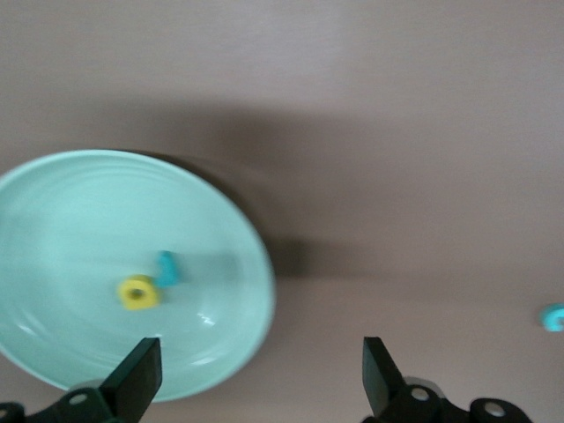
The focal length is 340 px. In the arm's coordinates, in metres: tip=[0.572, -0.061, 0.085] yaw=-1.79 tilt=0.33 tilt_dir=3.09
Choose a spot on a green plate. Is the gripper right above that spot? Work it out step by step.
Green plate: at (52, 230)
Where the gripper would land: (262, 266)
Offset right in the picture ≈ -0.141 m
Offset up in the picture ≈ 0.024 m
Picture right, in the arm's axes = (cos(yaw), sin(yaw)) = (cos(-1.79), sin(-1.79)) = (-0.217, -0.976)
Picture up, in the arm's axes = (-sin(yaw), cos(yaw)) = (0.976, -0.217)
Move = offset right × picture right + offset up × picture up = -0.141 × (-0.217, -0.976) + 0.024 × (0.976, -0.217) = (0.054, 0.132) m
New position = tip + move = (0.572, -0.061) + (0.054, 0.132) = (0.626, 0.071) m
Length of the move = √(0.054² + 0.132²) = 0.143 m
Lined up (within 0.02 m)? 0.143 ≥ 0.02, so no
